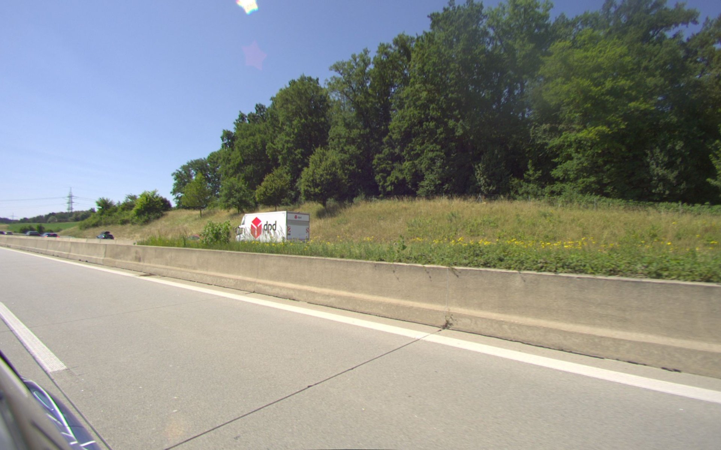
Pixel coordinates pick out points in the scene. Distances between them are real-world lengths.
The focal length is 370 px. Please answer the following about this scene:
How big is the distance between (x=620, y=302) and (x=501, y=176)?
45.1 metres

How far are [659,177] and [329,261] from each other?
41.4m

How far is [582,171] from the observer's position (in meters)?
40.0

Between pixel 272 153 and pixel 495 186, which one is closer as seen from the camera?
pixel 495 186

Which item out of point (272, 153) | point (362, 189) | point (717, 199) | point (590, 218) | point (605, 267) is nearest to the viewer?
point (605, 267)

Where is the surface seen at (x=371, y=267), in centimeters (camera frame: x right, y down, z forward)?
(30, 76, 667)

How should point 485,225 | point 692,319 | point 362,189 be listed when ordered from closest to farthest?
point 692,319 → point 485,225 → point 362,189

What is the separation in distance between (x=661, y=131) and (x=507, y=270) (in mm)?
45098

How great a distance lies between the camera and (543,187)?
47.2 metres

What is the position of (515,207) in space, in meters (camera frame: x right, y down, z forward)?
(14.73, -1.41, 34.48)

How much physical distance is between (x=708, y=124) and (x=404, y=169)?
34.9 m

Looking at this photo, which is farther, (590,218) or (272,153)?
(272,153)

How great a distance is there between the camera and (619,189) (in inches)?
1524

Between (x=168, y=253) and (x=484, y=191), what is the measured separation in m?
40.6

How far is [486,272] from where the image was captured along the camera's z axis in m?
5.38

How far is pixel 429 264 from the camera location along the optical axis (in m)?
5.95

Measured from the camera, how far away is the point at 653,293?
4.12m

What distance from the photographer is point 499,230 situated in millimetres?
31021

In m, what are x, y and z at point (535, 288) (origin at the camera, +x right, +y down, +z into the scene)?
(2.34, 0.82, 4.85)

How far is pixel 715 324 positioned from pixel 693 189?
1685 inches

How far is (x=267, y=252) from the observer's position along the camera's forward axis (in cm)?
921

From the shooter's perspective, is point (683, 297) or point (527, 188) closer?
point (683, 297)

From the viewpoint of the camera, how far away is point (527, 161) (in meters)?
48.0
